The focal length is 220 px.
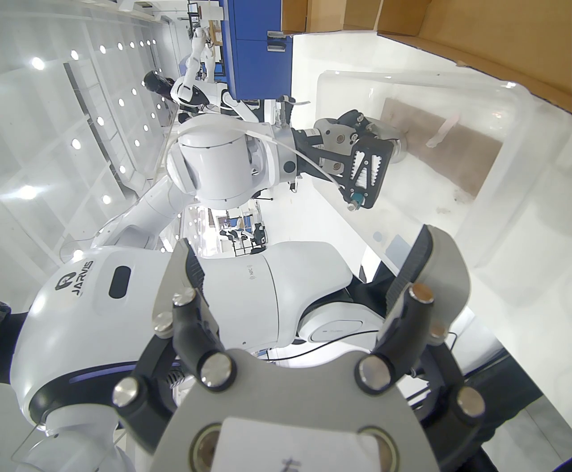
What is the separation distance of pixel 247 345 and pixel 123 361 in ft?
0.690

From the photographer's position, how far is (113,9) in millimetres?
4045

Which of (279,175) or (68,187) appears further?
(68,187)

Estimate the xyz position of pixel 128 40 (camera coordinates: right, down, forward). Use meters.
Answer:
(-4.303, -4.731, 4.854)

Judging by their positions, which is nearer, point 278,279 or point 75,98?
point 278,279

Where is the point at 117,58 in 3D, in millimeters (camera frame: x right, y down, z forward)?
(-4276, -3990, 4561)

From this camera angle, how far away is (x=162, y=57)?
19.226 ft

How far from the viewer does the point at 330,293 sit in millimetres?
494

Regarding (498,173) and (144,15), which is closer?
(498,173)

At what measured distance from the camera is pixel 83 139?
12.388 feet

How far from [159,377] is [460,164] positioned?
0.330m

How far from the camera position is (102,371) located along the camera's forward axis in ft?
0.876

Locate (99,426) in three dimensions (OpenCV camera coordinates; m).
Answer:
(-0.280, 0.282, 0.258)

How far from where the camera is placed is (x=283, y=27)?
51.3 cm

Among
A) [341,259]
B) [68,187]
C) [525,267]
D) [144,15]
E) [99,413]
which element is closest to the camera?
[525,267]

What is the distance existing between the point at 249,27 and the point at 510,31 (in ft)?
4.717

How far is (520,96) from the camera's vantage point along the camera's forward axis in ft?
0.605

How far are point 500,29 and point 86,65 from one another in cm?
633.0

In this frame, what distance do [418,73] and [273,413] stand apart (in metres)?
0.377

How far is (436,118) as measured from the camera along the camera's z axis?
0.269 metres

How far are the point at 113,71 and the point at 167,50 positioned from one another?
2.041 meters

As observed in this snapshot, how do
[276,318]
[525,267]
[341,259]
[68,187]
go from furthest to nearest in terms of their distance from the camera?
1. [68,187]
2. [341,259]
3. [276,318]
4. [525,267]

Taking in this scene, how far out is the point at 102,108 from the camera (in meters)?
4.184
